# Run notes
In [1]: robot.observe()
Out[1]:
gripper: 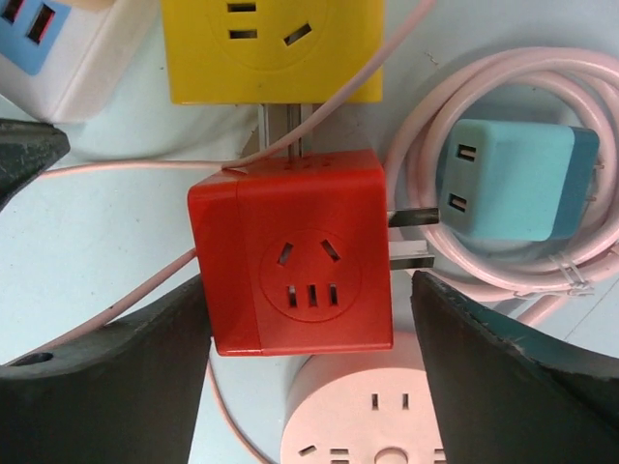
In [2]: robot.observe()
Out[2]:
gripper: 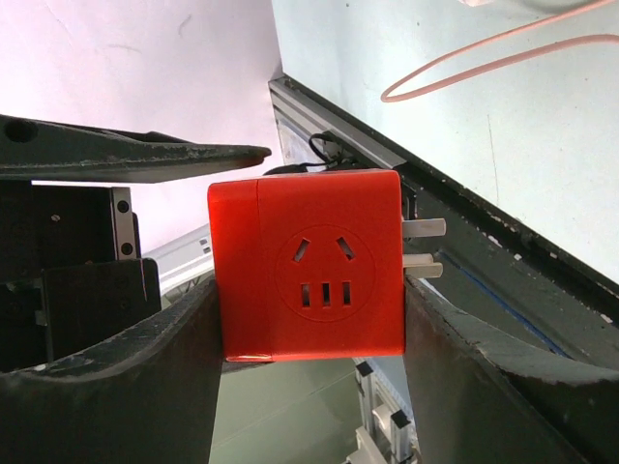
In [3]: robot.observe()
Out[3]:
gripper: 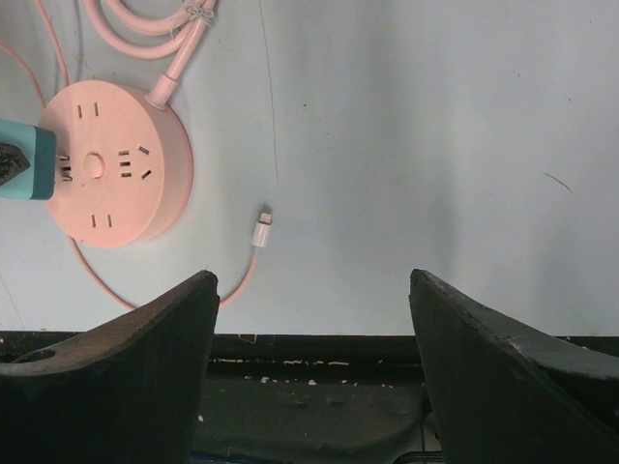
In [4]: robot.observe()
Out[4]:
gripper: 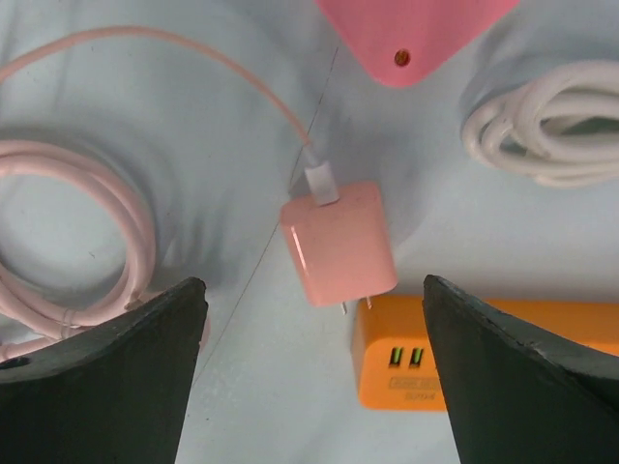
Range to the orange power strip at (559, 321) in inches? The orange power strip at (559, 321) sits about 8.0 in away.
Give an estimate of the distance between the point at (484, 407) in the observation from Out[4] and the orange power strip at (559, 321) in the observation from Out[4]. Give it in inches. That's roughly 5.5 in.
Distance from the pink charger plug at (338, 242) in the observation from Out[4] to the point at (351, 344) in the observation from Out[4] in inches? Straight line: 3.4 in.
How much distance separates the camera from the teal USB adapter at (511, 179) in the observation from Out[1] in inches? 5.4 in or so.
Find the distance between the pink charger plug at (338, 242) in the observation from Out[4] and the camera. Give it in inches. 6.7 in or so.
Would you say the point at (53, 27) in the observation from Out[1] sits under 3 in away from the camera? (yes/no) no
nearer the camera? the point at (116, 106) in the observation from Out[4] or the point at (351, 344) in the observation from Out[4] The point at (116, 106) in the observation from Out[4] is nearer the lens.
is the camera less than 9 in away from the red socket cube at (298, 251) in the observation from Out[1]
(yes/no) yes
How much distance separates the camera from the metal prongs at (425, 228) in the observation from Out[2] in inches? Estimated at 6.2 in.
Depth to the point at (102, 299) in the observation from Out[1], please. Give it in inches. Roughly 8.0 in.
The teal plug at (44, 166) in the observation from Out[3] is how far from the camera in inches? I'd say 9.3 in.
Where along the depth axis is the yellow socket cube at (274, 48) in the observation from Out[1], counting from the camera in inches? It's roughly 4.3 in from the lens.
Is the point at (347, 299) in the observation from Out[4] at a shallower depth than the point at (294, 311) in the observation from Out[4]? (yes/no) yes
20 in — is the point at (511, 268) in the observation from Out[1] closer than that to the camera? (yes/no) yes
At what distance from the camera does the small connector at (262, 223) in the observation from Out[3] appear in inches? The camera is 9.8 in from the small connector at (262, 223) in the observation from Out[3].
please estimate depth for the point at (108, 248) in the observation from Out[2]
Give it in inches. Depth: 7.6 in.
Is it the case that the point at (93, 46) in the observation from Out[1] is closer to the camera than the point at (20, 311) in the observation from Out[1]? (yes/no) yes
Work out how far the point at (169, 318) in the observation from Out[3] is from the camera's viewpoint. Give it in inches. 4.0 in or so.
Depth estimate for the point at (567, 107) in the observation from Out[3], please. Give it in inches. It's about 7.7 in away.
